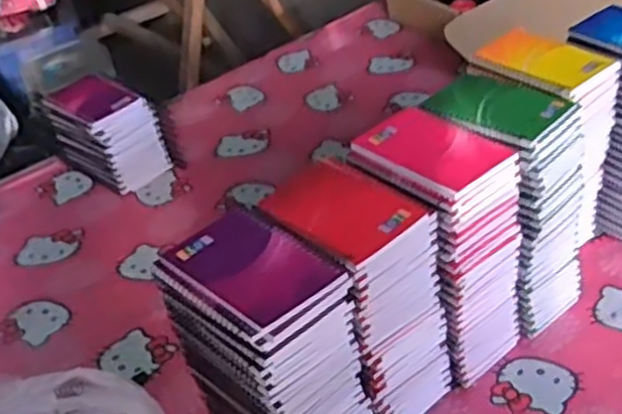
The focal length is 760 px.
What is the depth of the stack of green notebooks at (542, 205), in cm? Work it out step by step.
Edges: (461, 73), (569, 309)
Physical size ≈ 27.2 cm
Size in pixels = √((569 - 461)² + (309 - 73)²) = 260 px
Depth = focal length · physical size / size in pixels = 760 · 27.2 / 260 = 79.5 cm
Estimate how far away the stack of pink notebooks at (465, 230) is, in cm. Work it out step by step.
Edges: (397, 111), (511, 351)
Physical size ≈ 26.0 cm
Size in pixels = √((511 - 397)² + (351 - 111)²) = 266 px
Depth = focal length · physical size / size in pixels = 760 · 26.0 / 266 = 74.3 cm
